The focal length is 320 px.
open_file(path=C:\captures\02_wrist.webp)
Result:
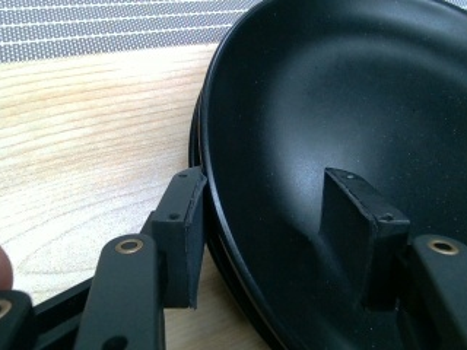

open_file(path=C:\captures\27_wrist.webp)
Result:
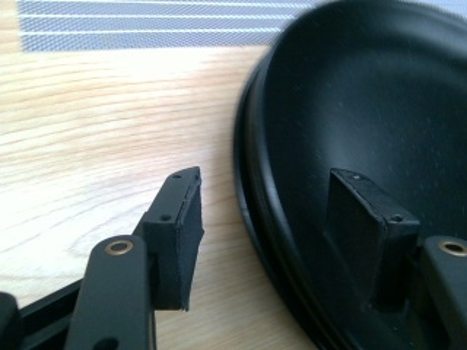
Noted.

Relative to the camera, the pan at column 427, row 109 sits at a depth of 18.0 cm.
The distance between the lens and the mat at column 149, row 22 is 18.6 cm.
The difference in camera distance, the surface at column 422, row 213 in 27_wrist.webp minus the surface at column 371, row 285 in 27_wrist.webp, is 8.4 cm.
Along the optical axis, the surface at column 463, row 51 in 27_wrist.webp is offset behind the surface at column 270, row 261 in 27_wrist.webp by 7.6 cm.
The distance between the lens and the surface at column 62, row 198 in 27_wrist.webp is 12.9 cm.
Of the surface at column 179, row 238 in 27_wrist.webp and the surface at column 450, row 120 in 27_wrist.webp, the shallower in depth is the surface at column 179, row 238 in 27_wrist.webp.
